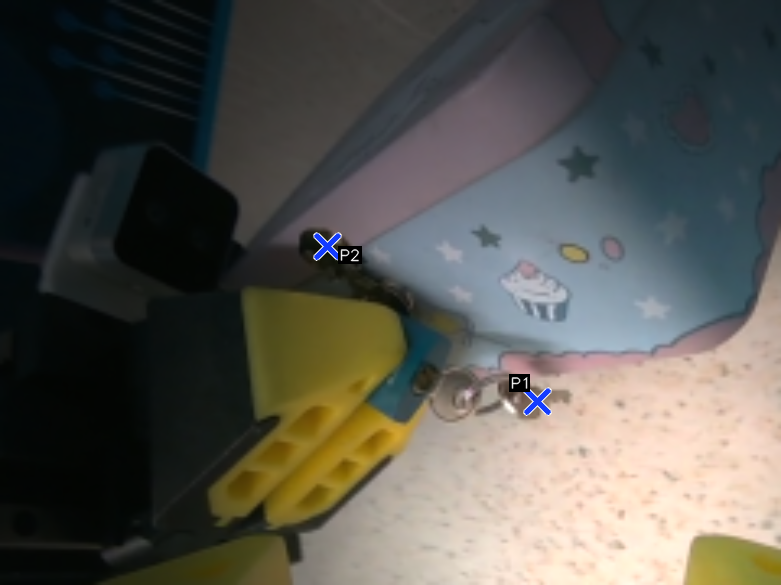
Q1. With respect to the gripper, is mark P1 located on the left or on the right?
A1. right

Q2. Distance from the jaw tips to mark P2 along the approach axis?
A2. 8.9 cm

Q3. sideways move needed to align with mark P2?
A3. left by 4.1 cm

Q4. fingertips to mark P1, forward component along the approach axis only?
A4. 7.9 cm

